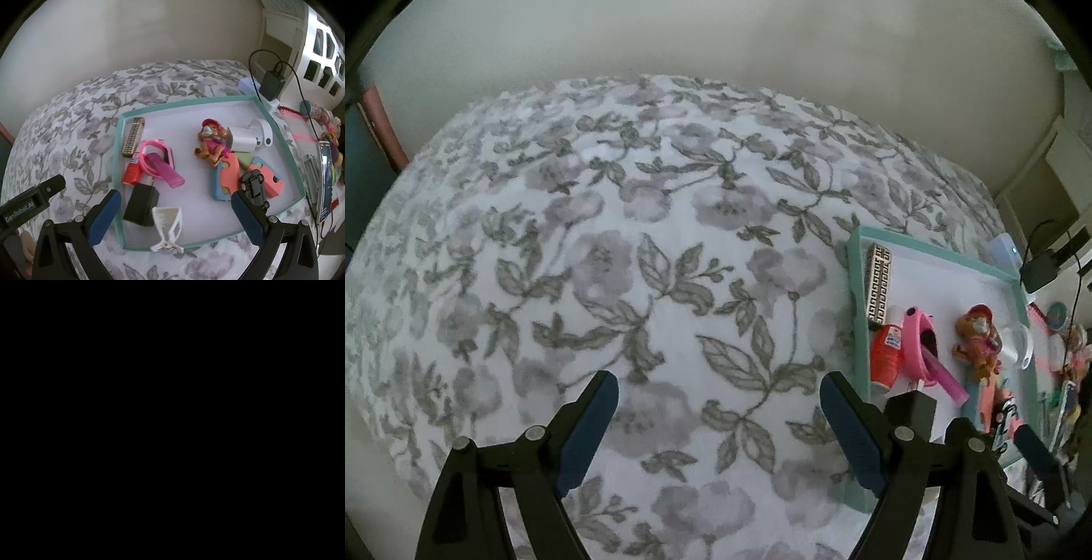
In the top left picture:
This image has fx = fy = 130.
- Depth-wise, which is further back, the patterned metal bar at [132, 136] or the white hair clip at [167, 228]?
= patterned metal bar
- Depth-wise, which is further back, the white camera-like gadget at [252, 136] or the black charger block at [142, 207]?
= white camera-like gadget
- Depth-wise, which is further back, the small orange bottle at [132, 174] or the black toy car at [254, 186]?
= small orange bottle
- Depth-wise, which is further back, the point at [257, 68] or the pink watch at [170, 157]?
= point at [257, 68]
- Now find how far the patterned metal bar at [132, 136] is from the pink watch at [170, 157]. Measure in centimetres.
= 7.9
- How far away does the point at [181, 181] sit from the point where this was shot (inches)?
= 5.9
